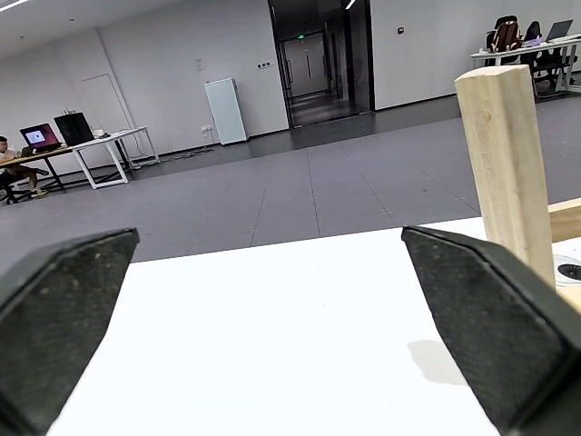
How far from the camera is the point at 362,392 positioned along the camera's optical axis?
9.78 inches

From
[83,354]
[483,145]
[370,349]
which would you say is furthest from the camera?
[370,349]

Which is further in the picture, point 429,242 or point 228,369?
point 228,369

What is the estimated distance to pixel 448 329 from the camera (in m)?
0.077

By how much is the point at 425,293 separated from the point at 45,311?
0.099 metres

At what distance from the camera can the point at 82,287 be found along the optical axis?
7.1 cm

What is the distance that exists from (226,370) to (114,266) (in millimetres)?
262

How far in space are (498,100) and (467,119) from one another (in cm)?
3.0

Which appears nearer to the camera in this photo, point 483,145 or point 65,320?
point 65,320

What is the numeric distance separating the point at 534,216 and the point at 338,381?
0.209 m

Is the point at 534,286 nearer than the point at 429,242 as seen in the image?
Yes

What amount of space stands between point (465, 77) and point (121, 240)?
22.4 cm

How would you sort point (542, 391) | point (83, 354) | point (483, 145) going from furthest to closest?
point (483, 145)
point (83, 354)
point (542, 391)

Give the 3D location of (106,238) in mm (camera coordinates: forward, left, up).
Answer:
(82, 53, -4)

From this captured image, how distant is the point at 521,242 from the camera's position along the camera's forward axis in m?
0.190

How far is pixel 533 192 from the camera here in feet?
0.585

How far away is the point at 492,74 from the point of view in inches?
6.47

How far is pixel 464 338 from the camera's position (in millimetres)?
70

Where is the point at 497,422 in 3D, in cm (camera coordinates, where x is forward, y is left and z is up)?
(6.0, -4.7, -4.3)

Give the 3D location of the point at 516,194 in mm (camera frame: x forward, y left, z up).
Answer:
(181, -151, 21)

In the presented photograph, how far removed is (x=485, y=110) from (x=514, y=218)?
7.5 cm

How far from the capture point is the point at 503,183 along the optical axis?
0.611 ft

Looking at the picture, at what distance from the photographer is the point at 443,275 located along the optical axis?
0.076 meters
